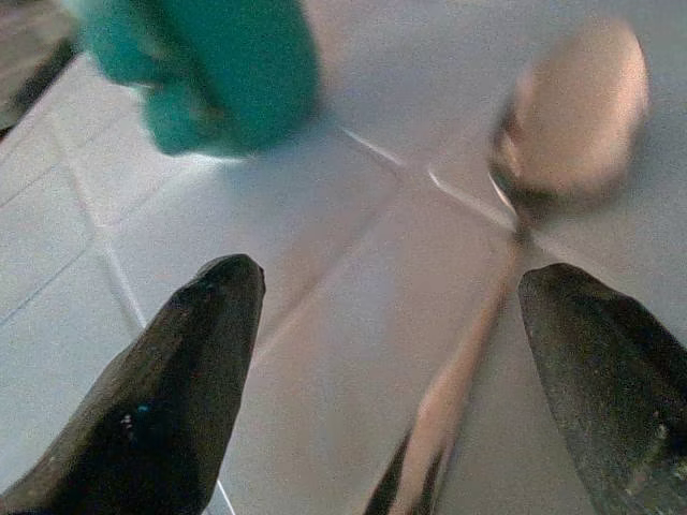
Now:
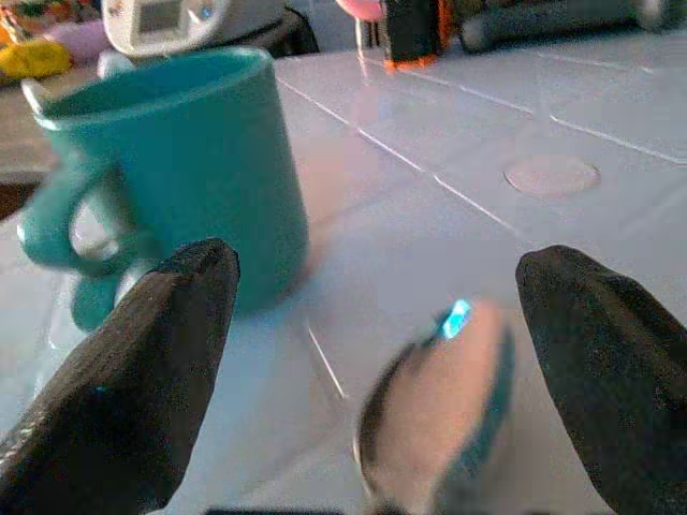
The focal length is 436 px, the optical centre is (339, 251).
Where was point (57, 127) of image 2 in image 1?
out of view
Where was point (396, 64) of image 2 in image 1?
out of view
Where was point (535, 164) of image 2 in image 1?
out of view
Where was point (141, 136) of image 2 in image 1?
out of view
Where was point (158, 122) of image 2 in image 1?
out of view
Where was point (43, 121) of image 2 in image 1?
out of view
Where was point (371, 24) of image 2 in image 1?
out of view
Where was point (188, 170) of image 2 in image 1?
out of view
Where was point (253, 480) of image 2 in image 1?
[339, 244]
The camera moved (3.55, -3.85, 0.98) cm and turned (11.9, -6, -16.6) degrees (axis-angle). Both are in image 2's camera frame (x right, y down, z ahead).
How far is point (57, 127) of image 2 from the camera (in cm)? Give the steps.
Same point in image 1: out of view, so can't triangulate
Depth ≈ 12.1 cm
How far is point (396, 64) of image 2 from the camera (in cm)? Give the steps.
Same point in image 1: out of view, so can't triangulate
Depth ≈ 46.6 cm
